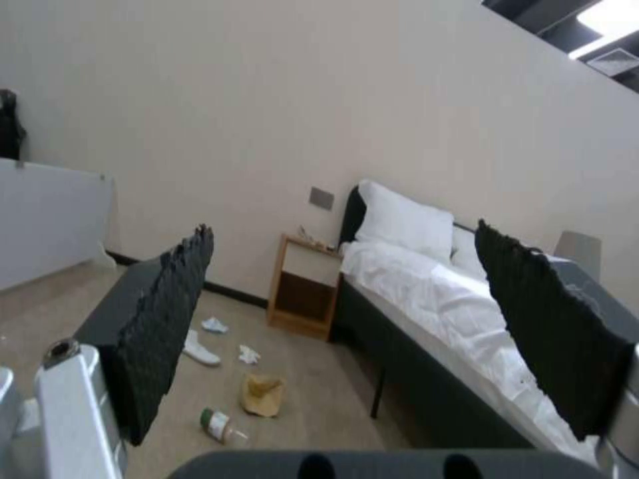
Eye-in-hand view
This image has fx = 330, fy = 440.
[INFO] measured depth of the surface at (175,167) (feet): 7.1
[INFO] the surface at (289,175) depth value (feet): 7.7
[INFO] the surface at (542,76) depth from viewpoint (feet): 8.6
